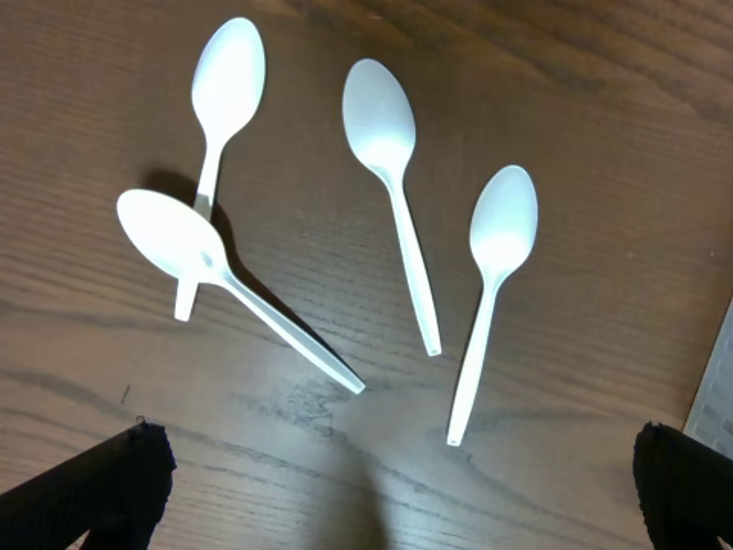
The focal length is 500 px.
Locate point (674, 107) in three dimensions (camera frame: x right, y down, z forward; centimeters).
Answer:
(17.0, -9.2, 26.2)

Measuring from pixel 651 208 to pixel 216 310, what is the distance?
25.7 cm

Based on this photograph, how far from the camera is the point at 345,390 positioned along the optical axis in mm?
298

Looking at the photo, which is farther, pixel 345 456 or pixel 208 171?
pixel 345 456

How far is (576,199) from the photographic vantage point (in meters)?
0.273

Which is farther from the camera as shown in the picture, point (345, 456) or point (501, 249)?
point (345, 456)

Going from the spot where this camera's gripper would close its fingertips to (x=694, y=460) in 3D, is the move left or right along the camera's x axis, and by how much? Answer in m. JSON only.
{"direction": "right", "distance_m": 0.046}

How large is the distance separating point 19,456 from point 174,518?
102mm

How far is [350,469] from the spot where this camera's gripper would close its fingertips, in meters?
0.229

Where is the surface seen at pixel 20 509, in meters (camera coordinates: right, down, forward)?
(-0.043, 0.029, 0.064)

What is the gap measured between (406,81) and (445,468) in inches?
8.99

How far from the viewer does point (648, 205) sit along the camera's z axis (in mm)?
271

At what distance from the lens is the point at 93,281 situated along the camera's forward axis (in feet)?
0.964

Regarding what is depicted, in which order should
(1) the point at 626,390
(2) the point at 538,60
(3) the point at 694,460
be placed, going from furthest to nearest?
1. (1) the point at 626,390
2. (2) the point at 538,60
3. (3) the point at 694,460

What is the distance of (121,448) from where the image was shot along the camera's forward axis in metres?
0.083

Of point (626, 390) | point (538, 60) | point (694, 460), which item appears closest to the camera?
point (694, 460)

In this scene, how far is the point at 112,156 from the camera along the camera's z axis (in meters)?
0.281

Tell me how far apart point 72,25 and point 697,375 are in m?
0.405

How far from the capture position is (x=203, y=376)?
0.985 feet

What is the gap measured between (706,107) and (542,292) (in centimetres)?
13.5

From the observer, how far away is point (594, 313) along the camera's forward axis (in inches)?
11.15

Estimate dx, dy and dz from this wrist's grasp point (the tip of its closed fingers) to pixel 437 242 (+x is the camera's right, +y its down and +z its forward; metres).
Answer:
(0.036, -0.053, 0.185)

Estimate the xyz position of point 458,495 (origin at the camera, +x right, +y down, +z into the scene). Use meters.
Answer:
(0.058, 0.138, 0.306)

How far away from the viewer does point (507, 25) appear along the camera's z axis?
10.22 inches

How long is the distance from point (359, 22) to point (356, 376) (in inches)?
7.76

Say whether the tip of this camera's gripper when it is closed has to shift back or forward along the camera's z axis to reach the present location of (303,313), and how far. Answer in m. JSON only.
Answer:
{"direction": "forward", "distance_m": 0.196}
